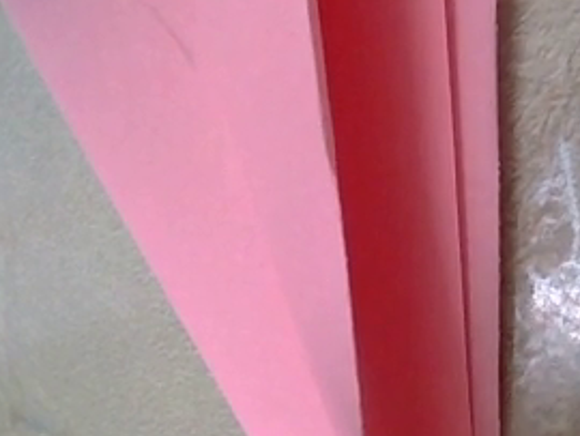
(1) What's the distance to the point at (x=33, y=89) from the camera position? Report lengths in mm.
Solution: Roughly 142 millimeters.
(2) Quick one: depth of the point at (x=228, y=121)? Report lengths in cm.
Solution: Roughly 9.9 centimeters.
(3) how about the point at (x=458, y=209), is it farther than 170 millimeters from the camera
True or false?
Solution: False.
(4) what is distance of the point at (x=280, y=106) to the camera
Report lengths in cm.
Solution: Roughly 9.0 centimeters.
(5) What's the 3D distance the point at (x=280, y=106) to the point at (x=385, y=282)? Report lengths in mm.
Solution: Roughly 22 millimeters.
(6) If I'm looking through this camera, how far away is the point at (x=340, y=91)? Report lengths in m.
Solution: Roughly 0.082 meters.
